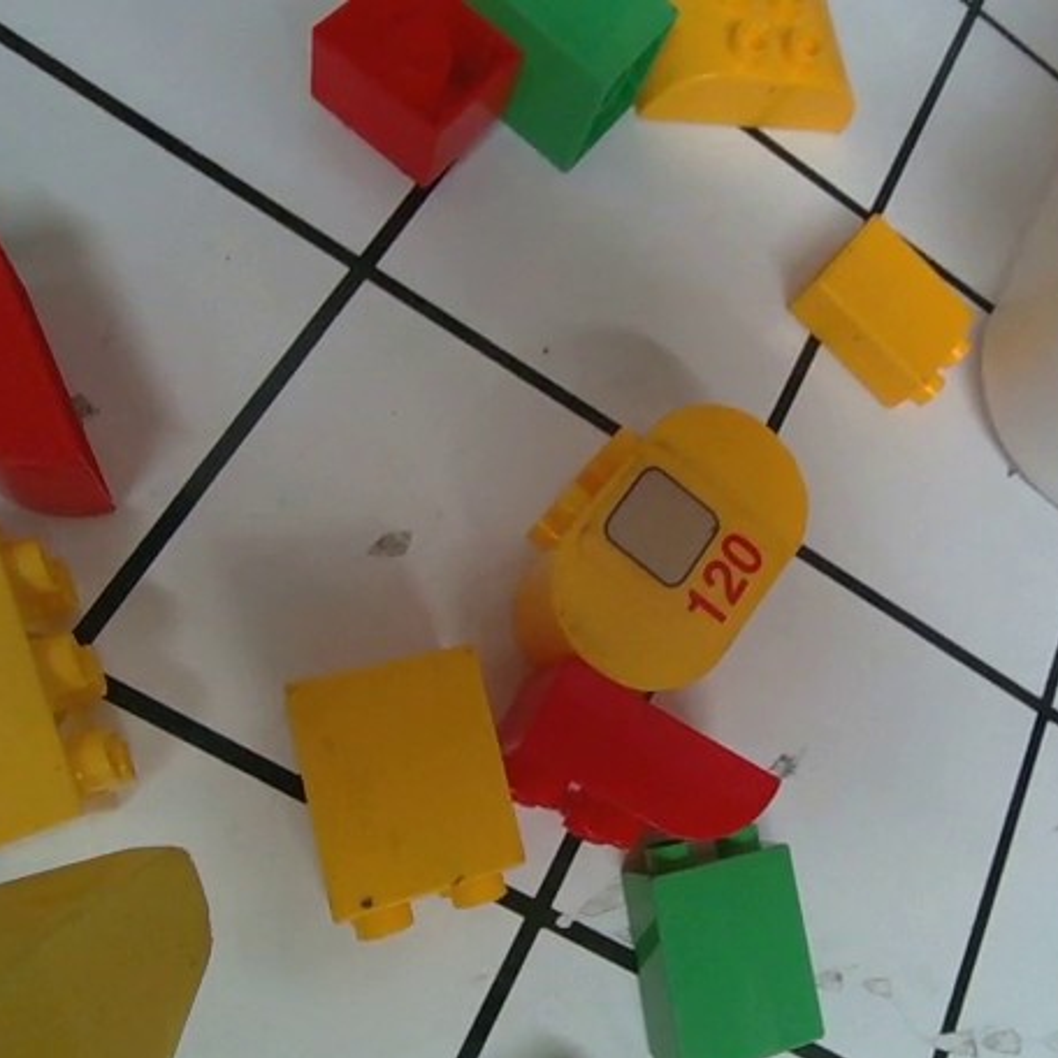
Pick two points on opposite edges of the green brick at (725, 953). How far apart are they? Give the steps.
Actual size ≈ 3.4 cm
Edges: (638, 969), (807, 938)
Size in pixels = √((807 - 638)² + (969 - 938)²) = 172 px
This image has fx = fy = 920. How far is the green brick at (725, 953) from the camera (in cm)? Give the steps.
Distance from the camera = focal length × actual size / size in pixels = 920 × 3.4 / 172 = 18.2 cm
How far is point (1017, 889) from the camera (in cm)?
22.3
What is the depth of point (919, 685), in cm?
22.6
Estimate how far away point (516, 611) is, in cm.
19.1
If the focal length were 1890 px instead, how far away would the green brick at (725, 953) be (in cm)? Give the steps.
Distance from the camera = focal length × actual size / size in pixels = 1890 × 3.4 / 172 = 37.4 cm
